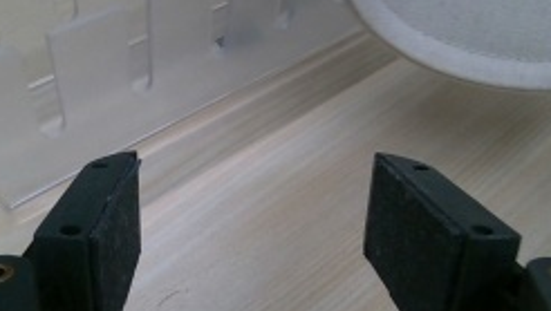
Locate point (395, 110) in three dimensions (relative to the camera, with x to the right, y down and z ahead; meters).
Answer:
(0.057, -0.021, 0.244)

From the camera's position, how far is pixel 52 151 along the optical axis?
0.179 meters

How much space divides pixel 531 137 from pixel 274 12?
133mm

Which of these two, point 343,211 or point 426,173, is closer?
point 426,173

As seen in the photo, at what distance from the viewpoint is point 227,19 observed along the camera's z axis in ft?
0.672

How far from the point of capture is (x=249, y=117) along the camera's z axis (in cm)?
23.1

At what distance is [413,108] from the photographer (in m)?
0.247

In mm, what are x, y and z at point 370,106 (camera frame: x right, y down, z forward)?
(45, -23, 244)

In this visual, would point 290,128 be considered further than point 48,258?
Yes

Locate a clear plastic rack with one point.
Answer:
(119,70)

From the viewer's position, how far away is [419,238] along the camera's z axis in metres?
0.089

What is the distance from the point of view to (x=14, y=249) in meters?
0.171

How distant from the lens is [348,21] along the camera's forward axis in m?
0.273

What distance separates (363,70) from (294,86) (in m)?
0.040

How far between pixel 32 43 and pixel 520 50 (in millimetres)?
202

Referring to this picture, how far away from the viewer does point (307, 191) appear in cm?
20.5

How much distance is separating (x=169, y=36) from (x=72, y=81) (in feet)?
0.137

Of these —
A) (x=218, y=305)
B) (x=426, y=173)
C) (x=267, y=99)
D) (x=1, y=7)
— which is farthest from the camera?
(x=267, y=99)
